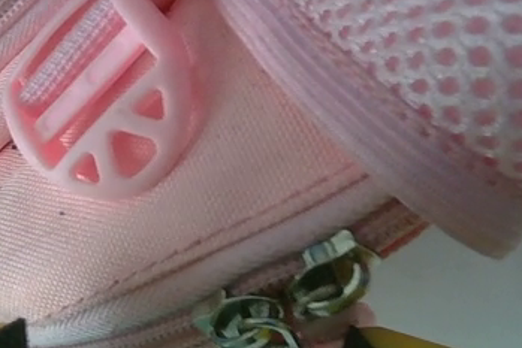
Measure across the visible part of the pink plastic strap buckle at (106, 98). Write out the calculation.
Physical size ≈ 3.7 cm
Endpoints: (43, 31), (173, 168)
Size in pixels = √((173 − 43)² + (168 − 31)²) = 189 px
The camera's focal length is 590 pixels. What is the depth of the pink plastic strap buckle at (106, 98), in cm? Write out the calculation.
Distance from the camera = focal length × physical size ÷ size in pixels = 590 × 3.7 ÷ 189 = 11.6 cm
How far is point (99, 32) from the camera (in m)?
0.11
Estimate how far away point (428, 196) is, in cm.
8.5
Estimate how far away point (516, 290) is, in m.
0.20
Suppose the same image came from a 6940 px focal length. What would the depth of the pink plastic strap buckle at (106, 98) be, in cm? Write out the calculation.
Distance from the camera = focal length × physical size ÷ size in pixels = 6940 × 3.7 ÷ 189 = 135.9 cm
